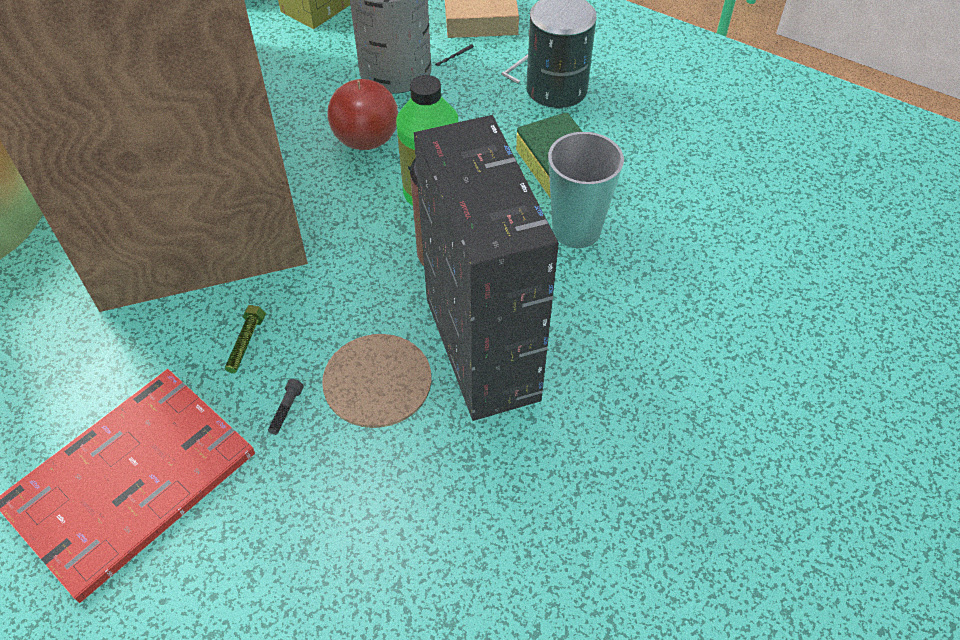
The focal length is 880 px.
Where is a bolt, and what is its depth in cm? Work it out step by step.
Pixel: (285, 405)
Opposite edges: (271, 433), (297, 380)
Apparent size = sqrt((297 - 271)**2 + (433 - 380)**2) = 59 px
Actual size ~ 5.3 cm
Distance = focal length * actual size / apparent size = 880 * 5.3 / 59 = 79.1 cm
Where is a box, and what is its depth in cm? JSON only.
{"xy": [485, 264], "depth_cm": 62.3}
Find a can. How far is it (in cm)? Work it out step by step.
Pixel: (560, 52)
Opposite edges: (528, 52), (591, 55)
Apparent size = sqrt((591 - 528)**2 + (55 - 52)**2) = 63 px
Actual size ~ 7.2 cm
Distance = focal length * actual size / apparent size = 880 * 7.2 / 63 = 100.6 cm
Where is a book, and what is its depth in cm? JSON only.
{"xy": [123, 483], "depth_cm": 74.5}
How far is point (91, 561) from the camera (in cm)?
70.4
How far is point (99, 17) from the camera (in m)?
0.64
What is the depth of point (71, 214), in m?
0.77
